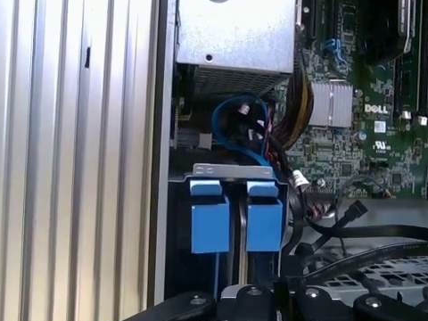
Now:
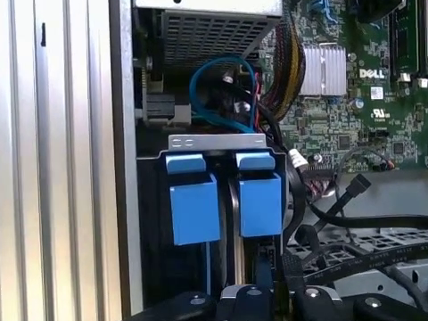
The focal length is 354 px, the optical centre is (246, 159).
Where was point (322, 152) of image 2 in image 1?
[325, 177]
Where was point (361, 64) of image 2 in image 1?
[367, 100]
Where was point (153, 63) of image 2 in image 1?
[185, 102]
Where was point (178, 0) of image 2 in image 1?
[210, 58]
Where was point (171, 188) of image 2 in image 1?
[192, 206]
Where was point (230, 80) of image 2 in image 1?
[246, 111]
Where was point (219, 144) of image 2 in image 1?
[234, 173]
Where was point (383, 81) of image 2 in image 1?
[386, 116]
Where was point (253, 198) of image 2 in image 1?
[258, 219]
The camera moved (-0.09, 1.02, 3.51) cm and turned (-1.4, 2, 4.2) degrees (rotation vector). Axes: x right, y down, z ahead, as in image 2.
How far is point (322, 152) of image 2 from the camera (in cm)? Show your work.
Same point in image 1: (325, 177)
Lens distortion: small
With the camera's turn undone = (325, 177) rotated by (1.4, -2, -4.2) degrees = (313, 163)
Parallax in y = 163 - 152 = 11 px
Pixels from centre = 163 - 159 = 4 px
Depth = (focal length × move down - pixels from centre × move ahead) / parallax = (354 × 1.02 - 4 × 3.51) / 11 = (361.08 - 14.04) / 11 = 347.04 / 11 = 31.5 cm
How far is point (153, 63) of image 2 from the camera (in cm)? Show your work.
Same point in image 1: (185, 102)
Lens distortion: small
With the camera's turn undone = (185, 102) rotated by (1.4, -2, -4.2) degrees = (168, 98)
Parallax in y = 98 - 63 = 35 px
Pixels from centre = 98 - 159 = -61 px
Depth = (focal length × move down - pixels from centre × move ahead) / parallax = (354 × 1.02 - (-61) × 3.51) / 35 = (361.08 - (-214.11)) / 35 = 575.19 / 35 = 16.4 cm
